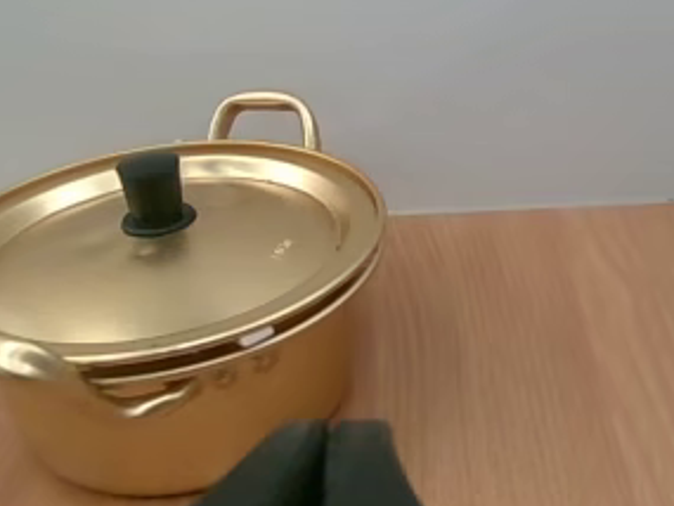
The spot at pixel (x=240, y=249) or the spot at pixel (x=3, y=145): which one is farther away from the camera?
The spot at pixel (x=3, y=145).
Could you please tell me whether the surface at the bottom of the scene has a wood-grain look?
Yes, the surface has a wood-grain look.
Determine whether the pot at pixel (x=145, y=318) is positioned farther from the camera than the spot at pixel (x=8, y=256).
No.
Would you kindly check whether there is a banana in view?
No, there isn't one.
am i right that the spot at pixel (x=76, y=213) is further from camera than the spot at pixel (x=445, y=95)
No.
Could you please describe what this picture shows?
A gold-colored pot with a black-knobbed lid sits on a wood-grain surface in front of a plain light gray wall, with dark gripper fingers at the bottom edge.
